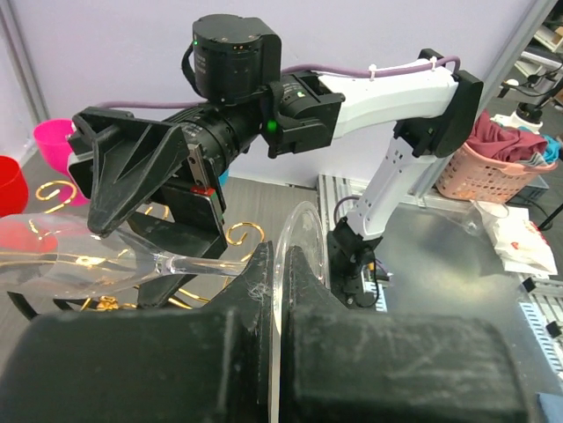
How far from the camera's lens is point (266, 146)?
91.1 centimetres

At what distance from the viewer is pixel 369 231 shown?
62.0cm

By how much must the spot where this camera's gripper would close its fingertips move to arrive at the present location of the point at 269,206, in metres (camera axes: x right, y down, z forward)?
(-0.028, -0.033, 0.701)

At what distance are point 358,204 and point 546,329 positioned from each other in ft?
1.748

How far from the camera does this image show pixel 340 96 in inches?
13.63

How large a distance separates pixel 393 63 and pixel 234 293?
77.7 cm

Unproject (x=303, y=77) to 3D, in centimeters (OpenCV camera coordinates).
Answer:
(2.3, -14.1, 35.8)

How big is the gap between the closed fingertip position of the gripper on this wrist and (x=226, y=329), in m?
0.110

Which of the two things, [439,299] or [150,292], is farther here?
[439,299]

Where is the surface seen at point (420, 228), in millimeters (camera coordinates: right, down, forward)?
(364, 41, 899)

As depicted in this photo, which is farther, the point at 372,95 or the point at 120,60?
the point at 120,60

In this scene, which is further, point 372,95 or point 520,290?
point 520,290

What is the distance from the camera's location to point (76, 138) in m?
0.284

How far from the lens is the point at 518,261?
83.2cm

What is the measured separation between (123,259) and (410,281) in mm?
702

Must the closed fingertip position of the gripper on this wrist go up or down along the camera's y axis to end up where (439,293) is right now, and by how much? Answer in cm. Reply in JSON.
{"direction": "down", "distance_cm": 16.1}

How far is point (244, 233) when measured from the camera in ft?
2.531

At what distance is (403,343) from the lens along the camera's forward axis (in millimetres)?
32

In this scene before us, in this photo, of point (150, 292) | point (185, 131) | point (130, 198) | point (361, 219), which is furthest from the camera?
point (361, 219)

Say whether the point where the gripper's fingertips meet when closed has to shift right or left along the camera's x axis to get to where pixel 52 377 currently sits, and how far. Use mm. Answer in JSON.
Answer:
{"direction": "left", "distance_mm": 18}

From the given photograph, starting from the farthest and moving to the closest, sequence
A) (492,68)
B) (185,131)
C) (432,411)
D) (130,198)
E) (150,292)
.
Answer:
(492,68) > (185,131) > (150,292) > (130,198) > (432,411)

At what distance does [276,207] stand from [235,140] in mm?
547

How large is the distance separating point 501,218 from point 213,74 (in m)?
0.865

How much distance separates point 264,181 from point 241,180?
108mm

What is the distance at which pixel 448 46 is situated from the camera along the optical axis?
709 mm

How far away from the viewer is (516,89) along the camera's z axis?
0.882 m

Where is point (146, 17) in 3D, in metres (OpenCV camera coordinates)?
(-0.275, -0.397, 0.692)
